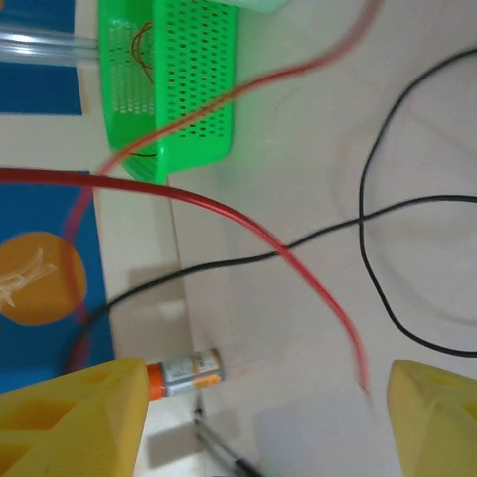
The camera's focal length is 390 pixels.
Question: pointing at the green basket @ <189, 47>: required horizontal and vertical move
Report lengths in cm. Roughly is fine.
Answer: left: 8 cm; up: 7 cm

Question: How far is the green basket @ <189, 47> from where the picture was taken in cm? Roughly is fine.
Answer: 38 cm

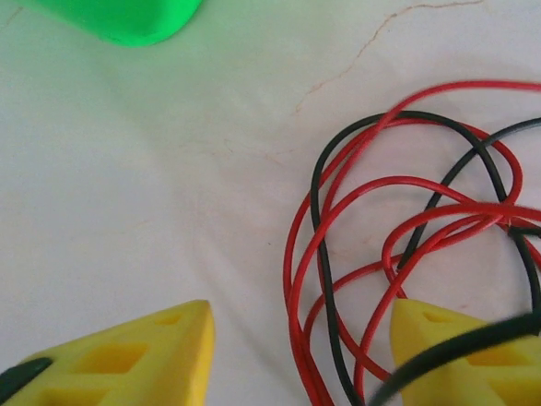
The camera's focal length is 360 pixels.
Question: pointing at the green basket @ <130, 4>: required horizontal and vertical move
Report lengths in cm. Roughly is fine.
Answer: left: 7 cm; up: 7 cm

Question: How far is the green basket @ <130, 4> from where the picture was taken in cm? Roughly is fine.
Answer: 14 cm

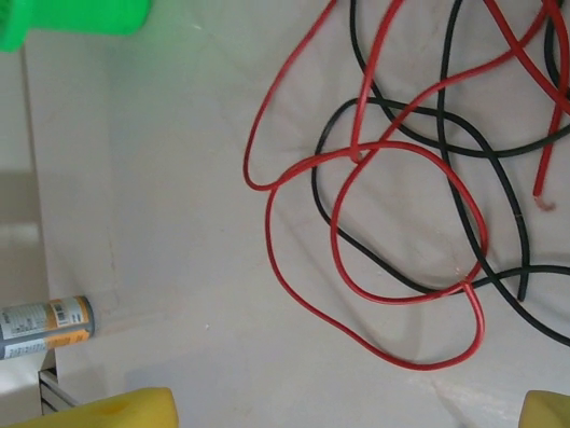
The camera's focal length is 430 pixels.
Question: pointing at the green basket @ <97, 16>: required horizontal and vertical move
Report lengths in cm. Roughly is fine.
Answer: left: 18 cm; up: 9 cm

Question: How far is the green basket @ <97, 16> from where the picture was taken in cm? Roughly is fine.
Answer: 30 cm

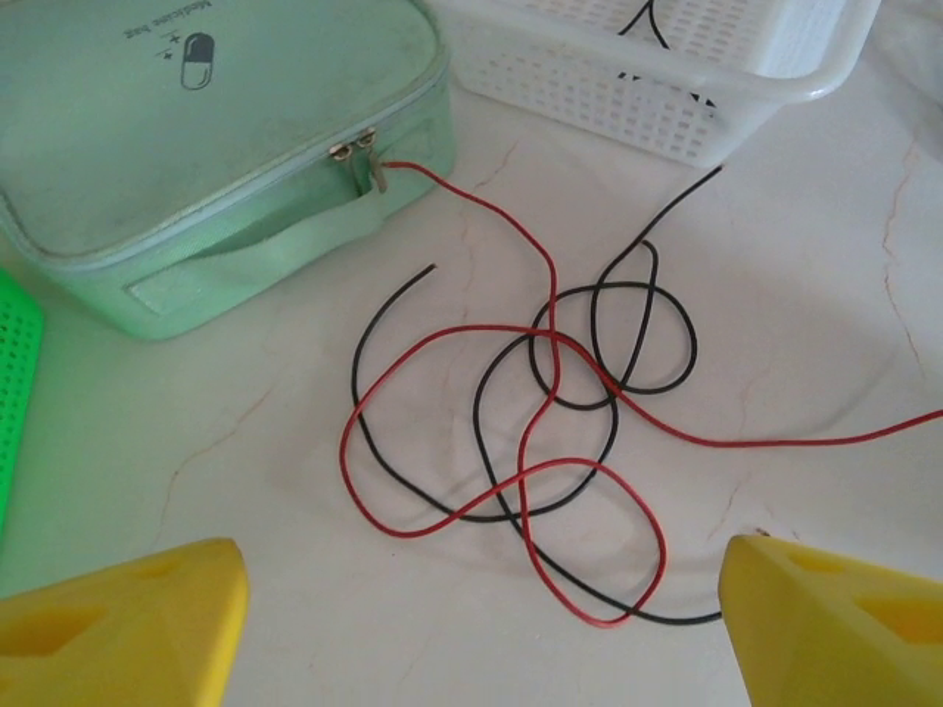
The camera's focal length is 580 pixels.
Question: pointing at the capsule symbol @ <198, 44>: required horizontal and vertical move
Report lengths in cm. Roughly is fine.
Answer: left: 16 cm; up: 9 cm

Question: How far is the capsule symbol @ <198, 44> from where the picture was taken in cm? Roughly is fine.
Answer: 33 cm

